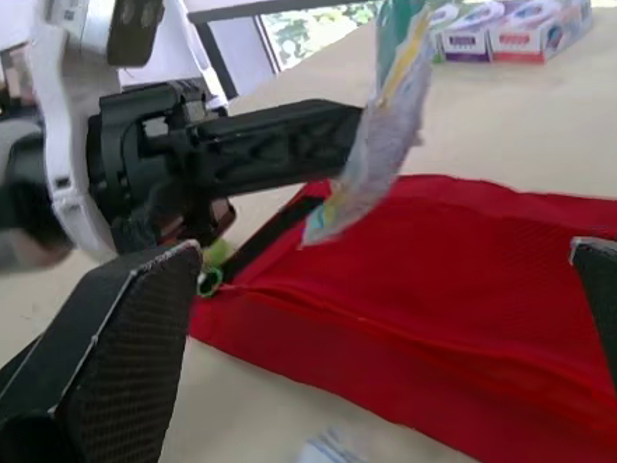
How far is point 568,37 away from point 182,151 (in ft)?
1.464

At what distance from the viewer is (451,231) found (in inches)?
12.73

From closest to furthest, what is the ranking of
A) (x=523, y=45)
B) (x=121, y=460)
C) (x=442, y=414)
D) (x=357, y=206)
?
(x=121, y=460) < (x=357, y=206) < (x=442, y=414) < (x=523, y=45)

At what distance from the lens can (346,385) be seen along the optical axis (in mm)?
268

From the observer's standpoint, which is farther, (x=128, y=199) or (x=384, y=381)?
(x=384, y=381)

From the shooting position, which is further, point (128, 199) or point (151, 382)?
point (128, 199)

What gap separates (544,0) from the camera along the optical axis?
0.526 m

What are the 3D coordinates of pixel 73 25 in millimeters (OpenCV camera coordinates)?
(-80, -70, 187)

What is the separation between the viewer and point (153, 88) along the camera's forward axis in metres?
0.200

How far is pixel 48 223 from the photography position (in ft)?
0.681

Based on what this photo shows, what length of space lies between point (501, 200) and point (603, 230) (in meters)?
0.065

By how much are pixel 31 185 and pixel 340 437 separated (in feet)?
0.553

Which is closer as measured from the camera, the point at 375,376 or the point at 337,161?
the point at 337,161

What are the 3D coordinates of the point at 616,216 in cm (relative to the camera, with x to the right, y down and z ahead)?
(16.6, -0.8, 28.6)

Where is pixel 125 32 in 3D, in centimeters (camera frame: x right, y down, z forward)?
(-6.6, -7.2, 19.8)

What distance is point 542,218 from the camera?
0.306 meters

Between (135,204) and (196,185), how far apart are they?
23 millimetres

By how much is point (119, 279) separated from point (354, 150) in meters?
0.112

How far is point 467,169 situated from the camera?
389 millimetres

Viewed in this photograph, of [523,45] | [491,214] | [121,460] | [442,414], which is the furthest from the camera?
[523,45]

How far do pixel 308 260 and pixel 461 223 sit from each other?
100 millimetres

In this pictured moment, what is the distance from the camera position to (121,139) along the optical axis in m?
0.192

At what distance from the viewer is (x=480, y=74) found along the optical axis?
1.706ft
